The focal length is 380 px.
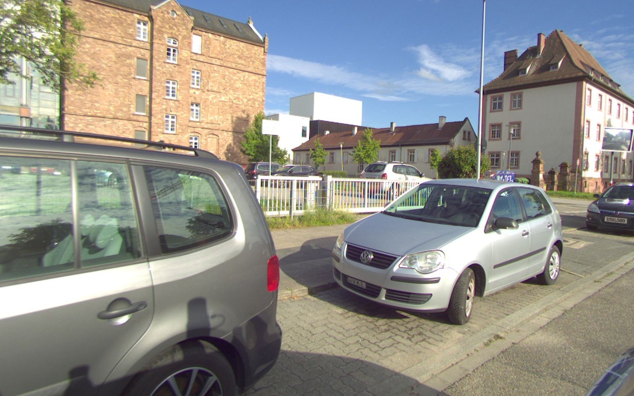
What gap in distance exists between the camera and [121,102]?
3965 cm

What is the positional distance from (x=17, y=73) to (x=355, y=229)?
23.3 ft

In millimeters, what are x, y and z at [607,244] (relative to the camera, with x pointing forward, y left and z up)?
(8723, -6601, -1010)

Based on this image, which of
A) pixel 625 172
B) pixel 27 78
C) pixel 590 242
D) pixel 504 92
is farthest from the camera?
pixel 625 172

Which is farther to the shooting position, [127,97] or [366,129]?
[366,129]

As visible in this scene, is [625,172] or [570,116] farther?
[625,172]

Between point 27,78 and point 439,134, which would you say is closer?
point 27,78

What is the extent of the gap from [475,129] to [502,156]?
340 inches

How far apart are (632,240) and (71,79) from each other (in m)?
12.9

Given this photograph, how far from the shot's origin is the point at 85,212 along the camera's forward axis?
1656mm

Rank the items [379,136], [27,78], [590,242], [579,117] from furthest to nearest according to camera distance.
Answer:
1. [379,136]
2. [579,117]
3. [590,242]
4. [27,78]

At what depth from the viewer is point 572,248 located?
26.1 feet

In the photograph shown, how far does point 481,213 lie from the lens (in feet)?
14.5

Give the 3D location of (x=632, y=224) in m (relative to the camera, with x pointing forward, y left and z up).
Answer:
(10.65, -8.78, -0.70)

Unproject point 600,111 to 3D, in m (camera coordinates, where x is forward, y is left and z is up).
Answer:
(41.52, -31.08, 9.19)

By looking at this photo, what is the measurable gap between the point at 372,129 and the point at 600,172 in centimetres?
3295

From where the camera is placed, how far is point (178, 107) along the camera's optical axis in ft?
140

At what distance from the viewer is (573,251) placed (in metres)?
7.67

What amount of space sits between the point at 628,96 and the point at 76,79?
59.7 metres

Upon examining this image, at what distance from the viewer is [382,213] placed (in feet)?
16.2

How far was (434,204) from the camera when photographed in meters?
5.94

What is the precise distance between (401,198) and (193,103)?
43675 mm

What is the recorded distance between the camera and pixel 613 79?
47.4 meters
